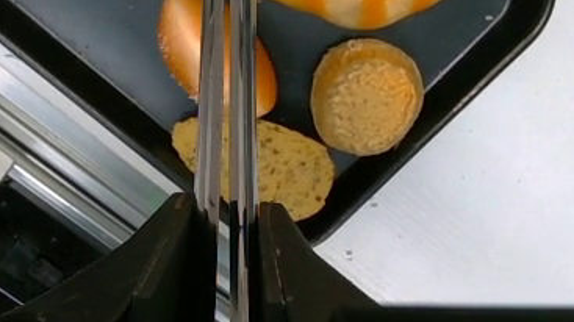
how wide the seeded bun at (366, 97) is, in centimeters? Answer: 6.2 centimeters
